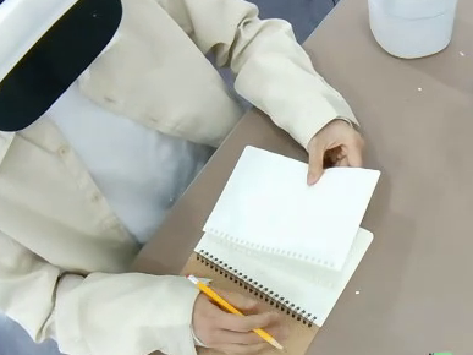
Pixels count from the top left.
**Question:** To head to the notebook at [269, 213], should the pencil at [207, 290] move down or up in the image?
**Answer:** up

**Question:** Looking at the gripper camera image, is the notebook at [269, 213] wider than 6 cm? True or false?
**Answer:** True

